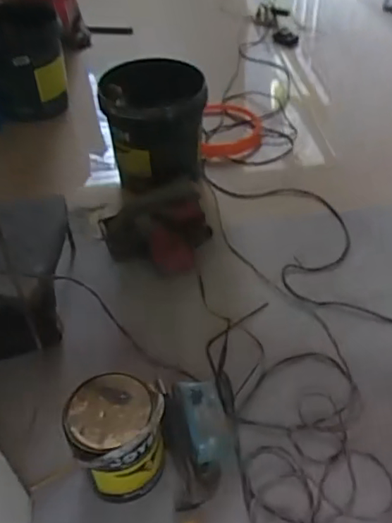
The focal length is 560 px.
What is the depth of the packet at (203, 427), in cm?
117.3
